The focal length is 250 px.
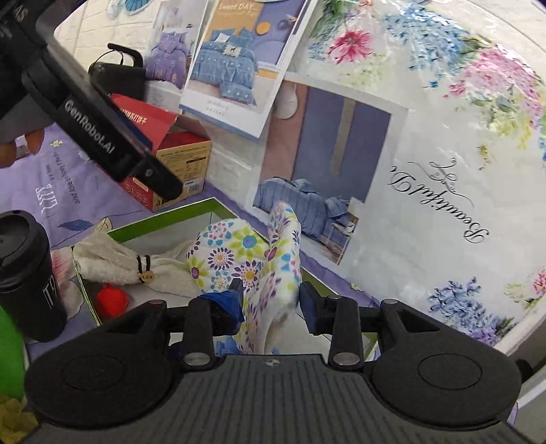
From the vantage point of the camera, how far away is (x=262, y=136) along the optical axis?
368 millimetres

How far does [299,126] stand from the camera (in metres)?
0.319

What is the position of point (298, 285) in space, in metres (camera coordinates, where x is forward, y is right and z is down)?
(0.129, 0.013, 0.032)

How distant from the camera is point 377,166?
0.860ft

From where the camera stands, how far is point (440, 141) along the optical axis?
0.230 m

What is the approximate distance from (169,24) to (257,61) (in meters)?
0.291

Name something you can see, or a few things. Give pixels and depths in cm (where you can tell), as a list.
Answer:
- box (164, 219): 29.7 cm
- floral cloth (270, 266)
- white fluffy towel (113, 263): 21.4 cm
- black lidded cup (27, 273)
- red ball (111, 301): 20.4 cm

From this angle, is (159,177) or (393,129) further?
(393,129)

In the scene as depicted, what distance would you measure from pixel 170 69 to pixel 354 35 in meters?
0.377

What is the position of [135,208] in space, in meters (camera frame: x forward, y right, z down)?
(0.379, -0.228, -0.024)

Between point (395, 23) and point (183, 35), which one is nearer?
point (395, 23)

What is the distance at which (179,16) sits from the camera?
372mm

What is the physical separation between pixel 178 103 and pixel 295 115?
0.263 metres

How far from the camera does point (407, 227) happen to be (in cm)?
28.6

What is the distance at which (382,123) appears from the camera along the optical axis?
236 millimetres

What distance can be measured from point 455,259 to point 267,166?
0.300 m

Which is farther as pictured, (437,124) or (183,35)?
(183,35)

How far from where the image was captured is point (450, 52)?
0.188 meters
